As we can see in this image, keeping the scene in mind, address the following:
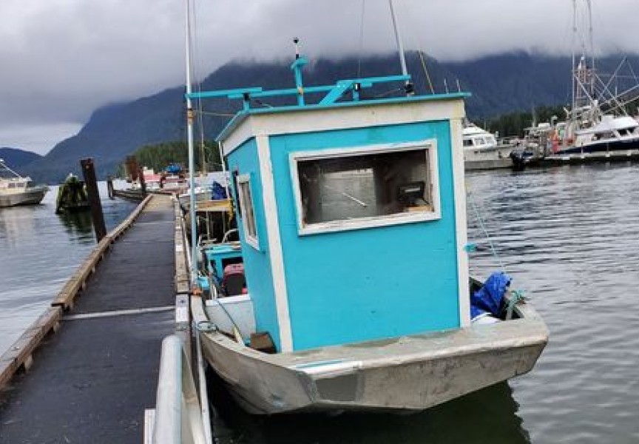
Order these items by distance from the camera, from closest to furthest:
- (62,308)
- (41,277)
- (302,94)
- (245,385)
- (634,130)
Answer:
(245,385), (302,94), (62,308), (41,277), (634,130)

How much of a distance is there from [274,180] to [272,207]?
29cm

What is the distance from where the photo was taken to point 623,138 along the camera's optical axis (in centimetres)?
6038

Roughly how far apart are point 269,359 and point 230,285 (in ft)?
19.0

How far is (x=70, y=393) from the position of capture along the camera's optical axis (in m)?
7.07

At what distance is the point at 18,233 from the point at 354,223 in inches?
1668

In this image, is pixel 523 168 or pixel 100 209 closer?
pixel 100 209

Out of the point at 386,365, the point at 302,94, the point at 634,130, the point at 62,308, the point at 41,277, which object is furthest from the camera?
the point at 634,130

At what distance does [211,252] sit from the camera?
14906mm

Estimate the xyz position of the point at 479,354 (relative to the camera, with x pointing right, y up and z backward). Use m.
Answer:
(1.60, -1.33, -6.19)

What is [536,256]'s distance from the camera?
17.5 m

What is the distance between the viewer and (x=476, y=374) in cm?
632

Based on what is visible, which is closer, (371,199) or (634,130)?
(371,199)

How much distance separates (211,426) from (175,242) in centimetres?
1078

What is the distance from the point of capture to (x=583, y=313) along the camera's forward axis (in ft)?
37.9

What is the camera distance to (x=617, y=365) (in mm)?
8953

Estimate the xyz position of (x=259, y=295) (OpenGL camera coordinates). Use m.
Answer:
(-0.82, -1.00, -8.44)

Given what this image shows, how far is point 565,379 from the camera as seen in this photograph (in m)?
8.72

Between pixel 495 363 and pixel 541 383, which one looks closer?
pixel 495 363

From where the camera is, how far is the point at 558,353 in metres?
9.75

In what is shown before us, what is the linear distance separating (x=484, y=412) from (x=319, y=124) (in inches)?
170

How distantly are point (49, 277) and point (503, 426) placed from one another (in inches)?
778

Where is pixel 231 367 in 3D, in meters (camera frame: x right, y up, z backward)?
(-1.04, -1.70, -7.25)
